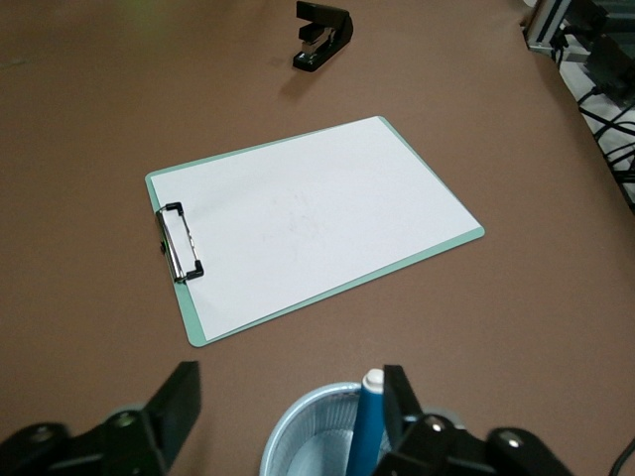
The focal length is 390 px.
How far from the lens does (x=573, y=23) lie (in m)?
0.705

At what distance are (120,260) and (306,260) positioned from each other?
0.175 m

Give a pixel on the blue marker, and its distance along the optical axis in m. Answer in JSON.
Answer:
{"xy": [368, 422], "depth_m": 0.195}

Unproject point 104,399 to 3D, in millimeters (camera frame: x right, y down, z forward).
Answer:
(-161, 119, 284)

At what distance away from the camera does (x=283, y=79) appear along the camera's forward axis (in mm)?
563

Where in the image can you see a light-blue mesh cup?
[304, 437]

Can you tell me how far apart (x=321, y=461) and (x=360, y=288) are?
151 millimetres

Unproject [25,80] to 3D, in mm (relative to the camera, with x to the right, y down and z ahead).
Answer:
(-410, -221, 529)

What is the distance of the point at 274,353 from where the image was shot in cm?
31.2

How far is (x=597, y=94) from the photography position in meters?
0.569

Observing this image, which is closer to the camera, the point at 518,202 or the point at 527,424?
the point at 527,424

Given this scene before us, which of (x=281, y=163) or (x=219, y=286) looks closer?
(x=219, y=286)

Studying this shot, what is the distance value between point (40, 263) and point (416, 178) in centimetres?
39.4

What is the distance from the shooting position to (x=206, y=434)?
273 millimetres

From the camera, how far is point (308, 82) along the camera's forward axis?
561mm

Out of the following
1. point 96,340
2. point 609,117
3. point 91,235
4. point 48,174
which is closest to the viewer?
point 96,340

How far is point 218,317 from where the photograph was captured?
0.326 m

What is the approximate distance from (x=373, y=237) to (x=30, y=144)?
417 millimetres

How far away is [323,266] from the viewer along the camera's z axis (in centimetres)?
36.5
